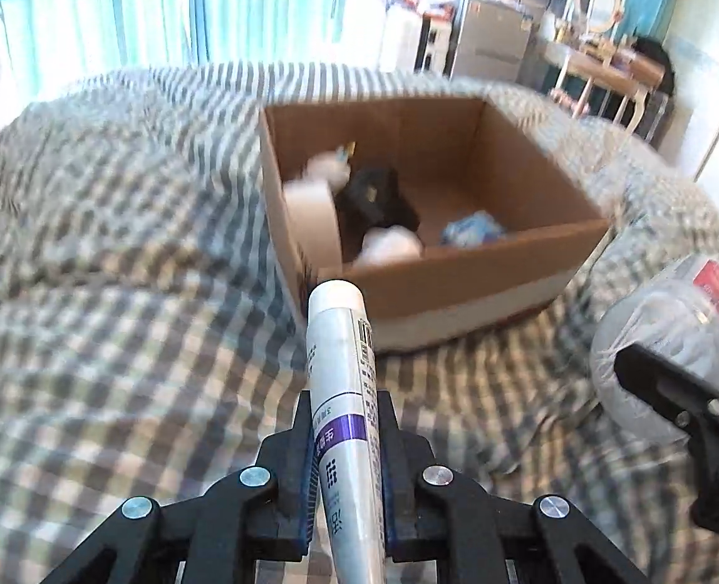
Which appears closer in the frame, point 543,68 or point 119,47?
point 119,47

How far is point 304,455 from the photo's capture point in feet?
0.270

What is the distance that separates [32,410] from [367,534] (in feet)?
0.509

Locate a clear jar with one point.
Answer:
(664, 328)

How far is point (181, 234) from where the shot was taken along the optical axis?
0.250m

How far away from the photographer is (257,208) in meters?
0.320

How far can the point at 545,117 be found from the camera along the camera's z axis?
55.3 cm

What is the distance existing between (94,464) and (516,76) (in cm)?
229.4

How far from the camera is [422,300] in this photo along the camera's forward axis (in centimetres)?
20.9

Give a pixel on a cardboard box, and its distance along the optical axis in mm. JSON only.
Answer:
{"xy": [483, 285], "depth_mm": 217}

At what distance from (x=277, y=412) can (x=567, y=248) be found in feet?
0.665

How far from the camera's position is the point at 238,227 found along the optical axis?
0.309m

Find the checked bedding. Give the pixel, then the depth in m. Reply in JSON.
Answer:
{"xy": [76, 316], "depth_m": 0.162}

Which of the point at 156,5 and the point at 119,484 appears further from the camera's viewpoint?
the point at 156,5

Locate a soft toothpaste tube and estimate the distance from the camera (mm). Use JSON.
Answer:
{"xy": [345, 379], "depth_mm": 93}

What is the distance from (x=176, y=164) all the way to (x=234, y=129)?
0.388 feet

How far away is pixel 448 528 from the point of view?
61 mm

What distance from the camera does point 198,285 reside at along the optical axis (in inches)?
8.64

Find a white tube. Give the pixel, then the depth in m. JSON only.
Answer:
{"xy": [348, 441], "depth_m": 0.081}

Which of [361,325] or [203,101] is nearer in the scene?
[361,325]

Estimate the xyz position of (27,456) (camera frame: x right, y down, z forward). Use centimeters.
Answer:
(-13.2, 6.5, 10.0)

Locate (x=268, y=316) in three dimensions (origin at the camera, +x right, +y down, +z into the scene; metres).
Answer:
(-0.057, 0.015, 0.234)
